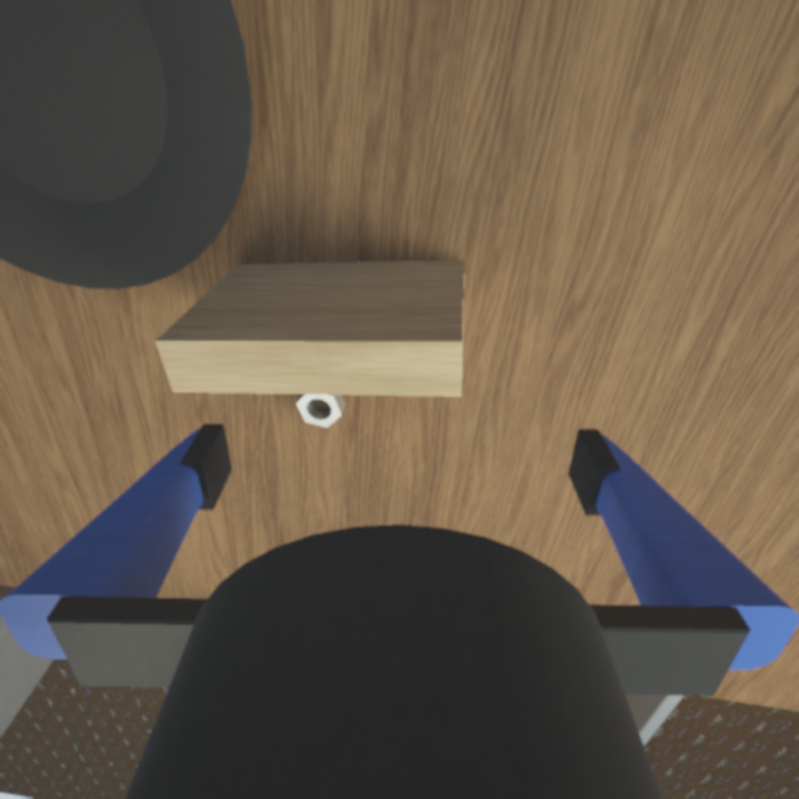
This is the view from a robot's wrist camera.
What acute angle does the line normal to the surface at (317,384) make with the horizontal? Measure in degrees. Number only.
90
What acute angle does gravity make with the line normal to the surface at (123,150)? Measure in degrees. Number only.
0
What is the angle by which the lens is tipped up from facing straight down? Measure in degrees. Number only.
34
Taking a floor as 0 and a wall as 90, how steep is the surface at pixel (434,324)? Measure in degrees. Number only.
90
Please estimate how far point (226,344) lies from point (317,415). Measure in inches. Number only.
5.1
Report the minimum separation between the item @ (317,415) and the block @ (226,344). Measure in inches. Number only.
2.0
